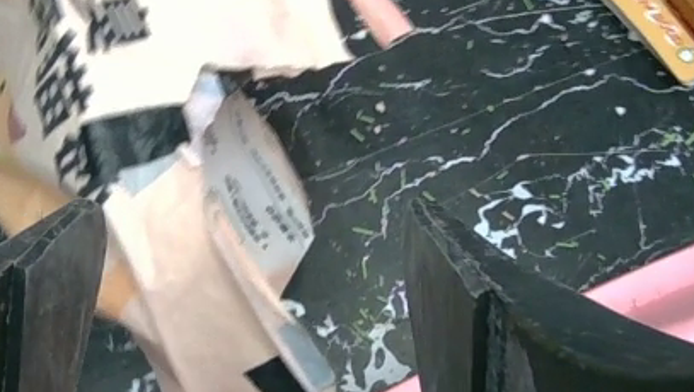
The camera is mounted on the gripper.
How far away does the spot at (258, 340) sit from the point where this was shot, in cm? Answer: Roughly 21.8 cm from the viewpoint.
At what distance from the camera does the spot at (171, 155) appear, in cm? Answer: Estimated at 22.5 cm.
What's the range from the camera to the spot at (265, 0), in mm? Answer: About 270 mm.
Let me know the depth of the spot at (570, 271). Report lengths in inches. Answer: Maybe 14.8 in.
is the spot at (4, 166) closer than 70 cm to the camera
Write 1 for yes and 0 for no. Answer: 1
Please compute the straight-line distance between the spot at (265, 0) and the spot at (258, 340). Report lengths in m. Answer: Estimated: 0.126 m.
